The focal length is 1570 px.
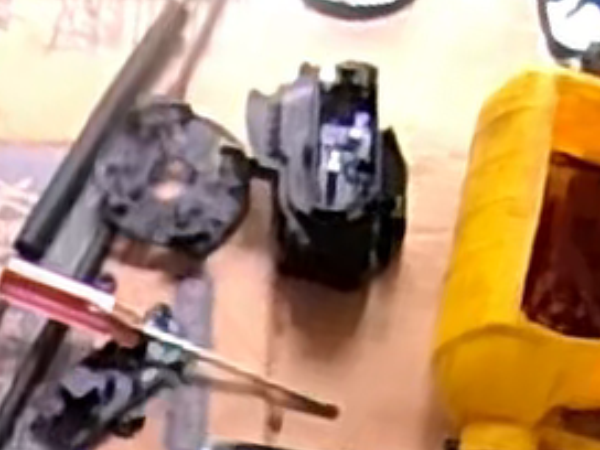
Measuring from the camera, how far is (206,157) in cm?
93.7

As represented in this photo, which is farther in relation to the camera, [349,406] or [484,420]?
[349,406]

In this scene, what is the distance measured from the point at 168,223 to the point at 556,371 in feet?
0.83

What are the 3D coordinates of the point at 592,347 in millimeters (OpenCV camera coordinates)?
(151, 63, 805)

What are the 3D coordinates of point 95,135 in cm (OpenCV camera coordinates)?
(-12.4, -5.4, 95.5)

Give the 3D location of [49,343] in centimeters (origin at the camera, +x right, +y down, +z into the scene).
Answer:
(-14.2, 6.7, 88.6)

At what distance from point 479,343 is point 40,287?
0.820 ft

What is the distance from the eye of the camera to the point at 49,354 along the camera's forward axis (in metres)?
0.89

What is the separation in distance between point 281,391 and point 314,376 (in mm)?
26

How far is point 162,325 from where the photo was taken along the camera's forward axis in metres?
0.88

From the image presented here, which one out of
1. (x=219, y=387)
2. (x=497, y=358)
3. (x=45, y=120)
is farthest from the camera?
(x=45, y=120)

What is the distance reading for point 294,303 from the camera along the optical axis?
0.91 metres

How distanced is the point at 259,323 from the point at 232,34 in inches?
8.09

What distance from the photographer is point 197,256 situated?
3.010ft

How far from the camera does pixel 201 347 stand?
886mm

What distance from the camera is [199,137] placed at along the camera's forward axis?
944 millimetres

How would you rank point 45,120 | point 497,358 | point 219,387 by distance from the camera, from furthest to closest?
point 45,120 → point 219,387 → point 497,358

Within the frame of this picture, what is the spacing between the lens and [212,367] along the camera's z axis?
0.88 meters

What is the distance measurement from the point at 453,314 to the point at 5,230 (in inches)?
10.89

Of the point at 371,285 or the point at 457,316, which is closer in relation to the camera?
the point at 457,316

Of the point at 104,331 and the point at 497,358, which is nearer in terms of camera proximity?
the point at 497,358

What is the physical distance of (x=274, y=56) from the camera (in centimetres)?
98.8

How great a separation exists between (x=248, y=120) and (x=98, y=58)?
12.5 centimetres
